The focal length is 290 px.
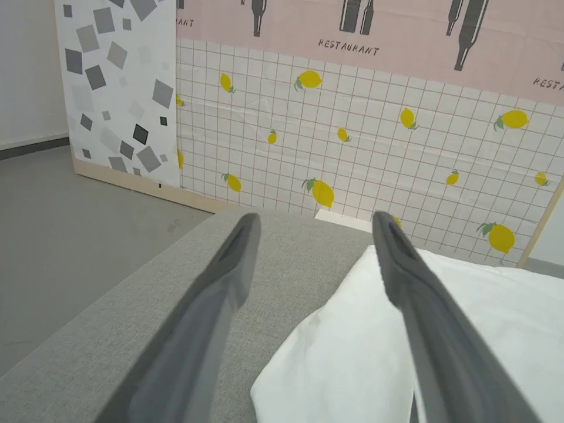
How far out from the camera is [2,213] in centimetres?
113.5

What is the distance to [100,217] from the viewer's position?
3.826ft

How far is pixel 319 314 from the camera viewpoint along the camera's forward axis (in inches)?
11.93

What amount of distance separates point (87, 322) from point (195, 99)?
907 millimetres

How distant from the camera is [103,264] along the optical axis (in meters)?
0.955

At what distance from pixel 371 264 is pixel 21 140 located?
6.264 ft

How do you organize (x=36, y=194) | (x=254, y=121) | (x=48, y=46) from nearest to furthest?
(x=254, y=121), (x=36, y=194), (x=48, y=46)

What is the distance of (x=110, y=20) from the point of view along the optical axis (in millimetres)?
1014

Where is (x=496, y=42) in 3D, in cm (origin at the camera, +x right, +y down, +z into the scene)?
(56.2, -44.7, 68.0)

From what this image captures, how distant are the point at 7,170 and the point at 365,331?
183.8 centimetres

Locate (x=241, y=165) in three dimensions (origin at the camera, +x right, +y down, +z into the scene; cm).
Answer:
(-15.1, -17.2, 108.5)

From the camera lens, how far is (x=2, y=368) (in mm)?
659

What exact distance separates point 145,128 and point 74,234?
460mm

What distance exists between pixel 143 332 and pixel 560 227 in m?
1.312

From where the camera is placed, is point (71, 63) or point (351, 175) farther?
point (71, 63)

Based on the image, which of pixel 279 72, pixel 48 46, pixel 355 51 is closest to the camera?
pixel 355 51

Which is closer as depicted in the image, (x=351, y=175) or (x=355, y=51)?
(x=355, y=51)

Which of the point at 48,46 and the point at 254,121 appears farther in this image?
the point at 48,46

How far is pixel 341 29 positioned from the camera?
79.1 cm

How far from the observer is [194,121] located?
3.509 feet

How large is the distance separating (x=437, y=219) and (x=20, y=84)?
1.968 metres

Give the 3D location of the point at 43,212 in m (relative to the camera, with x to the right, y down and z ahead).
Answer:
(-0.914, 0.005, 1.157)

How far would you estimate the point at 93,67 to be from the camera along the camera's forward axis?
1.122 m
